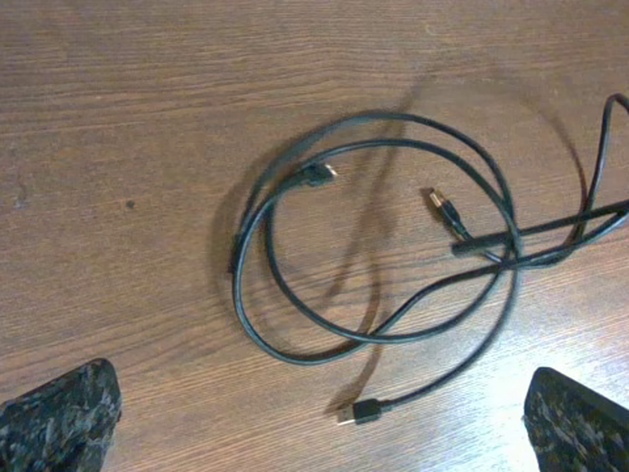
<question>Where in the image do you see a small plug, and how far from the camera (in centimeters)?</question>
<answer>column 361, row 413, 31.0 cm</answer>
